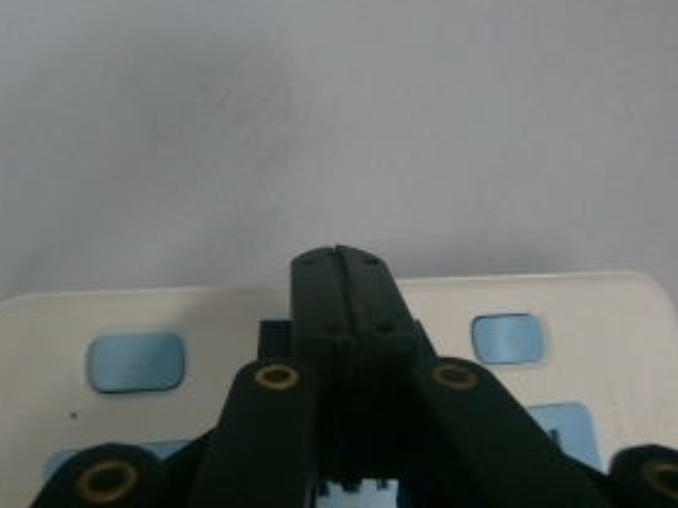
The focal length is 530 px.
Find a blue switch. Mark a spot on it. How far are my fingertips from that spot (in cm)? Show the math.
Where the fingertips would meet: pixel (329, 292), depth ≈ 11.4 cm
Blue switch: pixel (504, 334), depth ≈ 12.6 cm
Forward = object depth - fingertip depth = 12.6 - 11.4 = 1.2 cm
Right of the fingertips ≈ 4.3 cm
Down from the fingertips ≈ 1.1 cm
Straight-line distance = √(forward² + right² + down²) = √(1.2² + 4.3² + 1.1²) = 4.6 cm
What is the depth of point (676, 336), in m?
0.134
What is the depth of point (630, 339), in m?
0.131
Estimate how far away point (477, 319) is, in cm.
12.6
